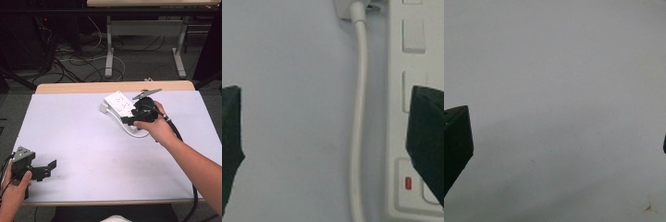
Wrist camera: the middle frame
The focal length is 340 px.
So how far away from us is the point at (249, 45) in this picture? About 266 millimeters from the camera.
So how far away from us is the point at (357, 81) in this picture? About 229 millimeters from the camera.
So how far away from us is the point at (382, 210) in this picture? About 194 millimeters from the camera.
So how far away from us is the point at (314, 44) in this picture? About 264 millimeters from the camera.
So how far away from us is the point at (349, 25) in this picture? About 271 millimeters from the camera.
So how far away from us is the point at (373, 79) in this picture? About 246 millimeters from the camera.
